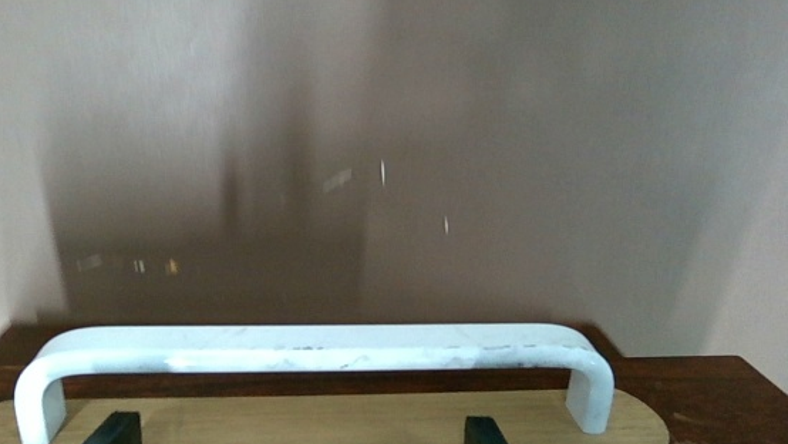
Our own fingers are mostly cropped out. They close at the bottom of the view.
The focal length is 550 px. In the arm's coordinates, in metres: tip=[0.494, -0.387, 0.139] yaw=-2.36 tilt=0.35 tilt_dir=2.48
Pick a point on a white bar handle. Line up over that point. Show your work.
White bar handle: at (310, 350)
Where the gripper would land: (304, 223)
Error right in the image ≈ 0.003 m
Error up in the image ≈ 0.021 m, ignoring height (the point only appears below the landing spot because of the viewpoint)
Image right, in the arm's axes = (cos(yaw), sin(yaw)) = (cos(-2.36), sin(-2.36)) = (-0.710, -0.704)
Image up, in the arm's axes = (-sin(yaw), cos(yaw)) = (0.704, -0.710)
Move = error right × image right + error up × image up = 0.003 × (-0.710, -0.704) + 0.021 × (0.704, -0.710) = (0.013, -0.017) m
Goal = tip + move = (0.494, -0.387) + (0.013, -0.017) = (0.507, -0.404) m
Distance to move = √(0.013² + (-0.017)²) = 0.021 m
Already lined up (within 0.02 m)? 0.021 ≥ 0.02, so no
